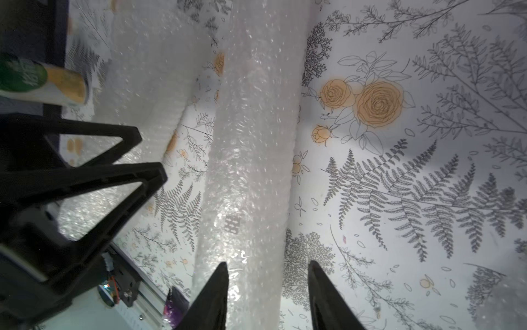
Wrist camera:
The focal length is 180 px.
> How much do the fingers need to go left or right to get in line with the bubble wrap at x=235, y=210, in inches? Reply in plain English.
My estimate is 1.0 inches to the left.
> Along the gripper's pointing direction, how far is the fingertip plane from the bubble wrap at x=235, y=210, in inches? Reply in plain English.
About 2.0 inches.
